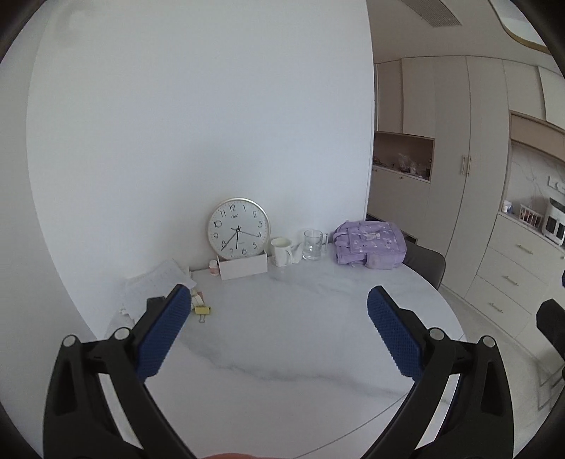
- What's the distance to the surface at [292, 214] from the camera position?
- From the viewpoint of this photo, the surface at [292, 214] is 97.8 centimeters away.
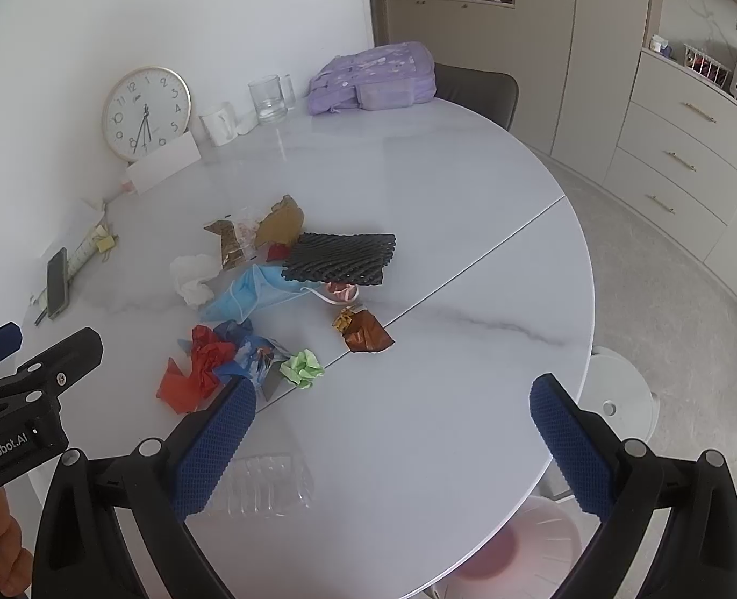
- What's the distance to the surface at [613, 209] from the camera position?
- From the viewpoint of this photo, the surface at [613, 209] is 148.2 centimeters away.
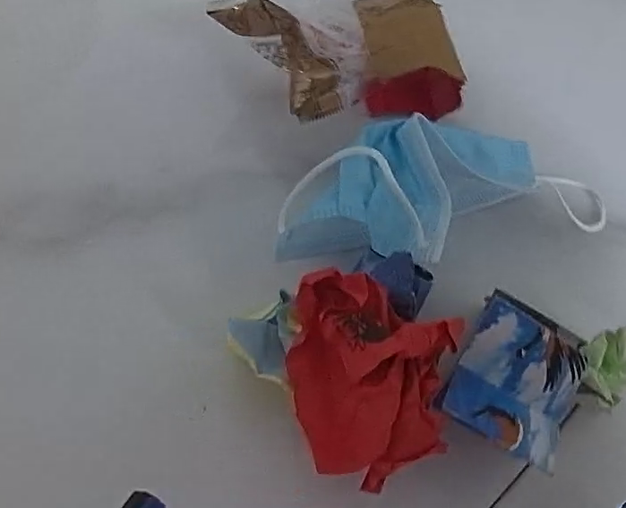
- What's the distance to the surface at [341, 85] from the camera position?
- From the viewpoint of this photo, the surface at [341, 85] is 28.9 centimeters away.
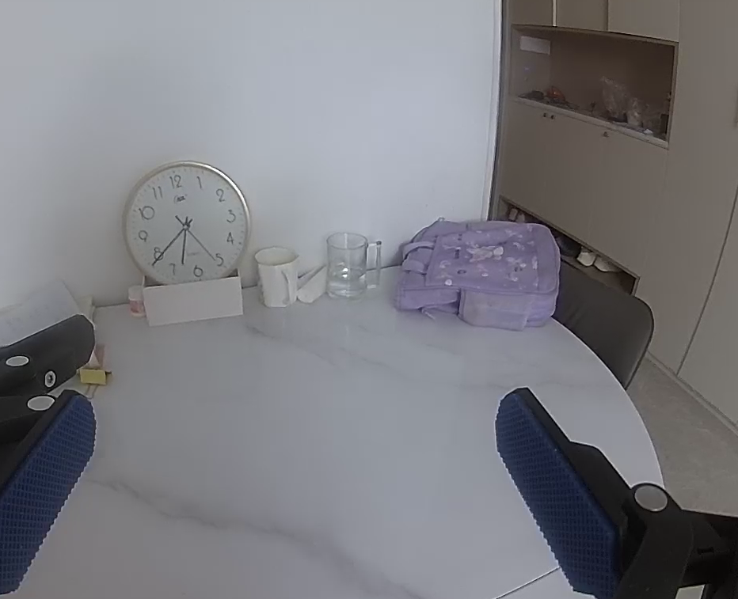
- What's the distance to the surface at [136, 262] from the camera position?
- From the viewpoint of this photo, the surface at [136, 262] is 90.0 centimeters away.
